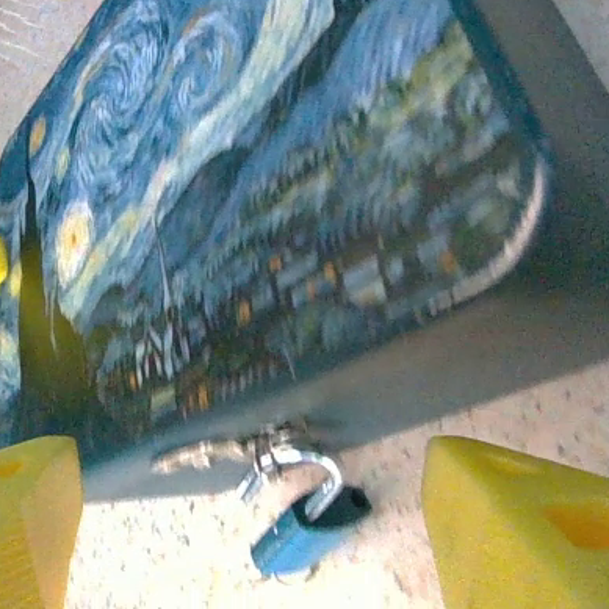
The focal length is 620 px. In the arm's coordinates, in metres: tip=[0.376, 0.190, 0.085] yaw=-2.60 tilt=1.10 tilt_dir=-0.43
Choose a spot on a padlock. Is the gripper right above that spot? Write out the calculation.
Padlock: at (321, 518)
Spot straight below the gripper: (263, 467)
Gap right in the picture: about -0.036 m, after correcting for the viewing angle (in raw pixels, the point is right of the landing spot)
Gap up in the picture: about -0.011 m
Picture right, in the arm's axes = (cos(yaw), sin(yaw)) = (cos(-2.60), sin(-2.60)) = (-0.857, -0.516)
Picture up, in the arm's axes = (-sin(yaw), cos(yaw)) = (0.516, -0.857)
Move = gap right * picture right + gap up * picture up = -0.036 * (-0.857, -0.516) + (-0.011) * (0.516, -0.857) = (0.025, 0.028) m
Goal = tip + move = (0.376, 0.190) + (0.025, 0.028) = (0.401, 0.218) m
Length of the move = sqrt(0.025^2 + 0.028^2) = 0.038 m
Lined up (within 0.02 m)? 0.038 >= 0.02, so no
